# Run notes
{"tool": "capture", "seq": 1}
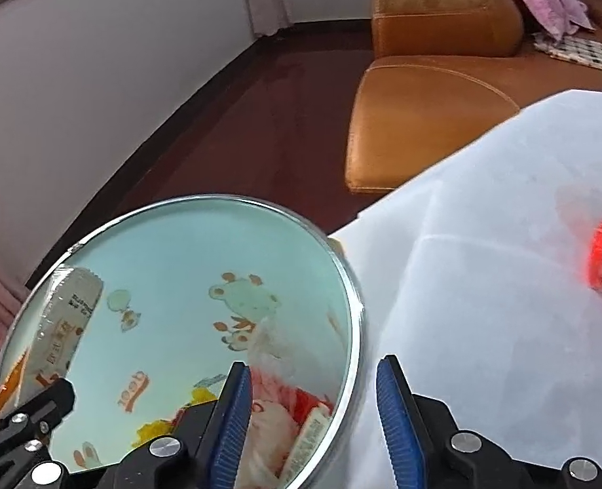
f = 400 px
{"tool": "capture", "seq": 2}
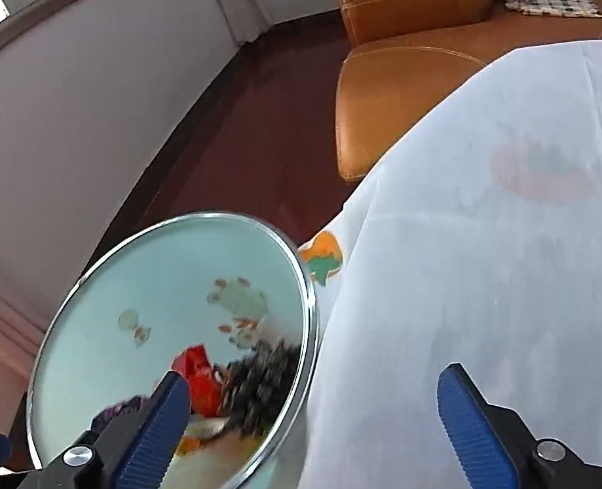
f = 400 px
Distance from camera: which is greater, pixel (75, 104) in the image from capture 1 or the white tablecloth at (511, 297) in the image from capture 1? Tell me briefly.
pixel (75, 104) in the image from capture 1
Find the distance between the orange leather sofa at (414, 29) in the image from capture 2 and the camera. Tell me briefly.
The depth is 974 mm.
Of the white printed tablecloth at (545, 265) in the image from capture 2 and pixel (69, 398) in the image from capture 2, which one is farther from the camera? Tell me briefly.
Pixel (69, 398) in the image from capture 2, I'd say.
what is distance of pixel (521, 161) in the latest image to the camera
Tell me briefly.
209 mm from the camera.
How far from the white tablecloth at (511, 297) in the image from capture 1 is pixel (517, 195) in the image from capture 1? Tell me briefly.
It comes to 74 mm.
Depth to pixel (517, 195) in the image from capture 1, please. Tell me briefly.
I'd say 201 mm.
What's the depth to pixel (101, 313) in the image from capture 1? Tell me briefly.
Around 275 mm.
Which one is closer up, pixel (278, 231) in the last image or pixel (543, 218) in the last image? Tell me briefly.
That's pixel (543, 218) in the last image.
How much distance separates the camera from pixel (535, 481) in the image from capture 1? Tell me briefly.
Roughly 64 mm from the viewpoint.
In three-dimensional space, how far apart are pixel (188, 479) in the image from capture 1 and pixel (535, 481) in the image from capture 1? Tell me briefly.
Estimated: 73 mm.
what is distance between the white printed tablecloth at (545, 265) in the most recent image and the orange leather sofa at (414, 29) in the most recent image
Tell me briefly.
Roughly 1031 mm in a straight line.
